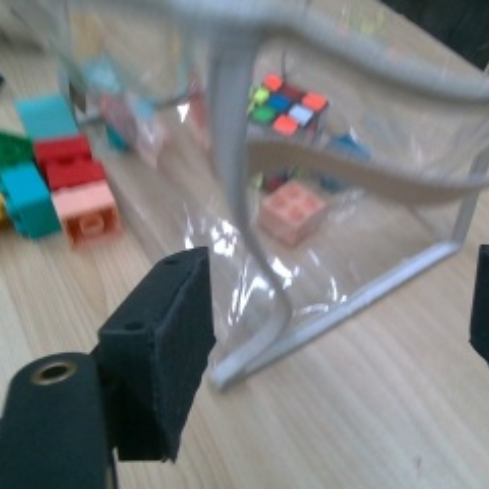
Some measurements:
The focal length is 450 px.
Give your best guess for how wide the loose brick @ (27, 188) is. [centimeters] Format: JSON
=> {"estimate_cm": 2.5}
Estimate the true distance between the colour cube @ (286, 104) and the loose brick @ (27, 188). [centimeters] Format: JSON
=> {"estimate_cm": 16.8}
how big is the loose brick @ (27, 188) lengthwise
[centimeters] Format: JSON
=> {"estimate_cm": 4.3}
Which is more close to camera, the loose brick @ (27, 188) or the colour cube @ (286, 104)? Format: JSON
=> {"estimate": "loose brick"}
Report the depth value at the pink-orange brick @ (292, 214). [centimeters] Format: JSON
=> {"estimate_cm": 29.0}
